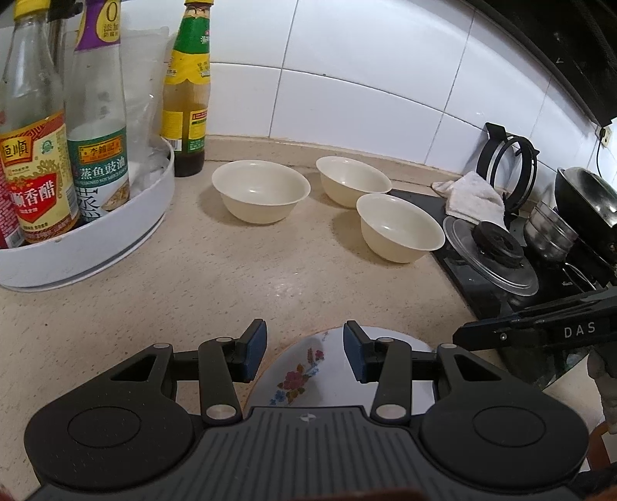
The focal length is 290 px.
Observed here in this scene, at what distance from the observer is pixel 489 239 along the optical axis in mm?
376

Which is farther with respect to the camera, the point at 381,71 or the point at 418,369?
the point at 381,71

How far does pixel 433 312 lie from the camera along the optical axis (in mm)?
283

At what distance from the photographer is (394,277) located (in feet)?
1.028

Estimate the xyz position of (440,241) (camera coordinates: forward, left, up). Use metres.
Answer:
(0.314, -0.160, 0.021)

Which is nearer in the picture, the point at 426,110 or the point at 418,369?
the point at 418,369

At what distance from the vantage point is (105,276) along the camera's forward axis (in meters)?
0.222

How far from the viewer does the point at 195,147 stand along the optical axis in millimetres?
367

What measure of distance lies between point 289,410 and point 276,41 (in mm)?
468

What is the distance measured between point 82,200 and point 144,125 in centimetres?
11.4

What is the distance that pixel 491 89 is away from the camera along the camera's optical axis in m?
0.446

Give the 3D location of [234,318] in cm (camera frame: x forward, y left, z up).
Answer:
(22.8, 5.9, -4.9)

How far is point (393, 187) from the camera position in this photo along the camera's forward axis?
1.705ft

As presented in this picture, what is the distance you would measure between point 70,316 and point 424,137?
625 millimetres

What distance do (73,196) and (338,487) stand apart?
269 mm

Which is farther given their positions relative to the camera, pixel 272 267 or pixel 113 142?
pixel 272 267

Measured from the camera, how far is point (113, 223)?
20.9cm

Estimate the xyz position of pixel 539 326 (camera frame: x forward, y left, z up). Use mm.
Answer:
(127, -141, -41)

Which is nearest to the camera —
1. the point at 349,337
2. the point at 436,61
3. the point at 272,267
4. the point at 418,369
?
the point at 418,369

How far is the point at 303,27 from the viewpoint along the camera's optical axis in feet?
1.105

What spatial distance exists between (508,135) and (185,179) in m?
0.663

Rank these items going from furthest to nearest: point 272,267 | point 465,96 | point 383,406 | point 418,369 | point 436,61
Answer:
point 465,96 > point 436,61 > point 272,267 > point 418,369 > point 383,406

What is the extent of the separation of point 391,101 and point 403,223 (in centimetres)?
25.2
